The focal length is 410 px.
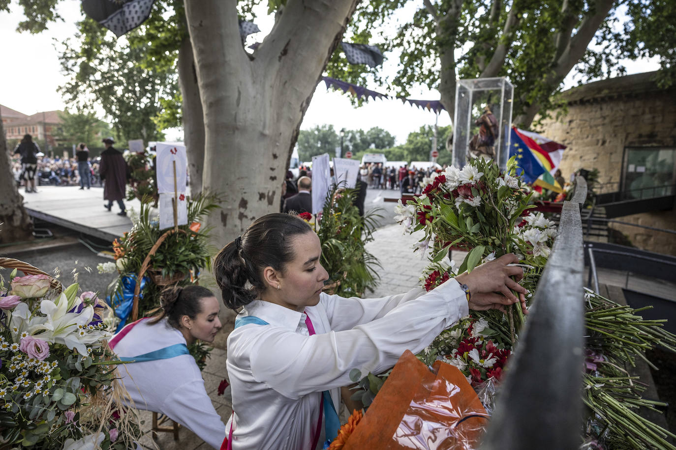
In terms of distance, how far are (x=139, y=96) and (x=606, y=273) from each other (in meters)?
27.6

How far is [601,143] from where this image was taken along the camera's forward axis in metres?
17.5

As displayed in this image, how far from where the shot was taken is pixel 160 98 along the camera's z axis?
9.15m

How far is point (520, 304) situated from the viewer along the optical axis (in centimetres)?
138

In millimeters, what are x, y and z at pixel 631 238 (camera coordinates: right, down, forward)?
(11953, 530, 16562)

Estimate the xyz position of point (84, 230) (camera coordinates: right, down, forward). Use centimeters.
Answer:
(-506, 11, 812)

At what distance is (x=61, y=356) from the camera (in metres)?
1.40

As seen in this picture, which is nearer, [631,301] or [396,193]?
[631,301]

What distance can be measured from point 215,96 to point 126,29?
2.36m

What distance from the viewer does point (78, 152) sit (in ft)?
51.7

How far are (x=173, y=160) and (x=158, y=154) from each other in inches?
7.2

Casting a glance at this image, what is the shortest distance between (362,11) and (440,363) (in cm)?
1446

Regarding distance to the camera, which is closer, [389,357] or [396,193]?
[389,357]

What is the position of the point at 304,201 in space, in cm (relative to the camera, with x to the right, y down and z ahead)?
(-54, -38, 659)

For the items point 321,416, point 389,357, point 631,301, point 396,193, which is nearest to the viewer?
point 389,357

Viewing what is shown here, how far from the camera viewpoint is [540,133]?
19.5 m

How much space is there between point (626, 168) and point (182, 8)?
58.8 feet

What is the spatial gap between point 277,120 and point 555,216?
7.50 meters

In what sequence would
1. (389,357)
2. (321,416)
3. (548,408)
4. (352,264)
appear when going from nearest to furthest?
(548,408) → (389,357) → (321,416) → (352,264)

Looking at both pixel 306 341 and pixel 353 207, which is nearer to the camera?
pixel 306 341

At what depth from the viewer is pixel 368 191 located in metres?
26.8

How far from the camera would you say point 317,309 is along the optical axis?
1.76 m

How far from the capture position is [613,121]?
17.0 metres
